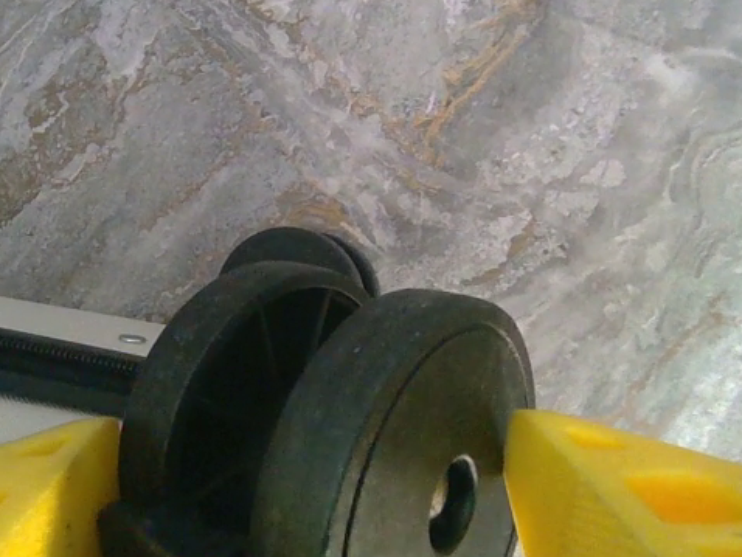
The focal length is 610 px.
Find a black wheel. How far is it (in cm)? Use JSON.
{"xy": [213, 384], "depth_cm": 8.9}
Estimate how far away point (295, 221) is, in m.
0.266
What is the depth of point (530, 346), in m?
0.249
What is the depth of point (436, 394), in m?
0.082
